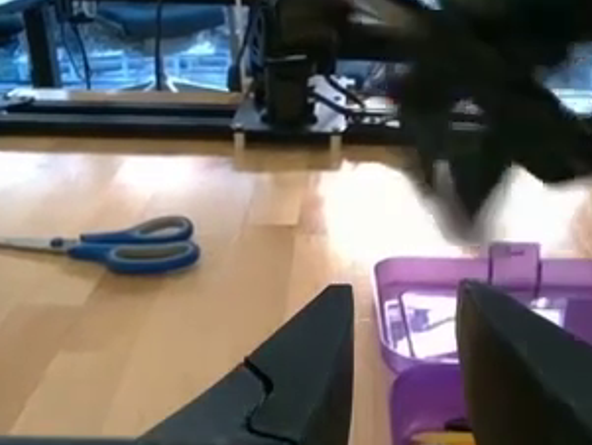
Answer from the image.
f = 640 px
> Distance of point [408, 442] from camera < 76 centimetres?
Yes.
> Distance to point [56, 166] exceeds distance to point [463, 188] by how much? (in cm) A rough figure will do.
38 centimetres.
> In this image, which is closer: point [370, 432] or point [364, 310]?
Point [370, 432].
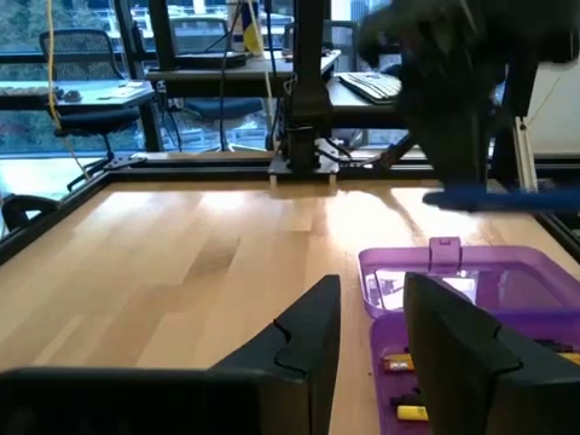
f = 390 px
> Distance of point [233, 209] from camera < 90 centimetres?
Yes.
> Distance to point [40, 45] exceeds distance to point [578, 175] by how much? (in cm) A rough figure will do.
220 centimetres.
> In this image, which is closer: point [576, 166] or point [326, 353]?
Point [326, 353].
